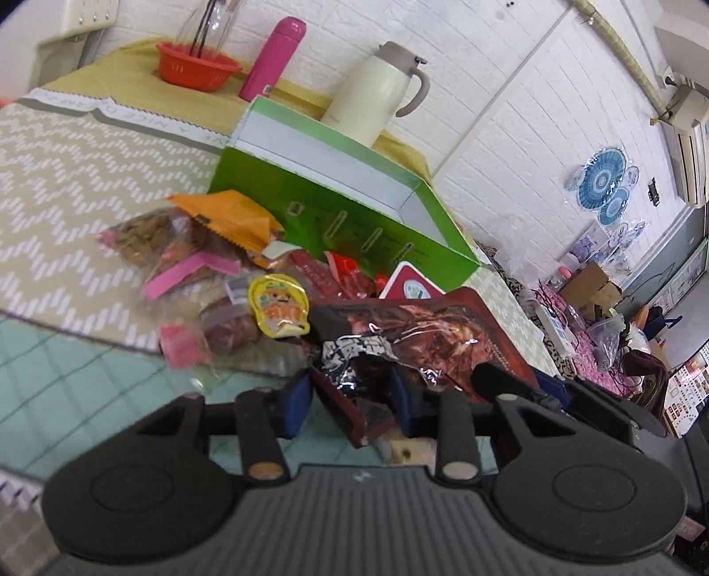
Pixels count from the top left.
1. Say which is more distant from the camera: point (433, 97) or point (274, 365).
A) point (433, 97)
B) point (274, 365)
A
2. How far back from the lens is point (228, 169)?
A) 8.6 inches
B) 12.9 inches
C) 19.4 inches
A
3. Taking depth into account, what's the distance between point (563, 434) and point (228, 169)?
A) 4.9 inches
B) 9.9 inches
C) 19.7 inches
B
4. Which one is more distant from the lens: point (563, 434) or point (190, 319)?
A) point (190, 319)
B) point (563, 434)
A
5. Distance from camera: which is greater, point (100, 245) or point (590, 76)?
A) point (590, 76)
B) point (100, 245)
A
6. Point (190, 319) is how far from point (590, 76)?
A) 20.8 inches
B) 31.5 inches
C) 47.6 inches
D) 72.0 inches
C
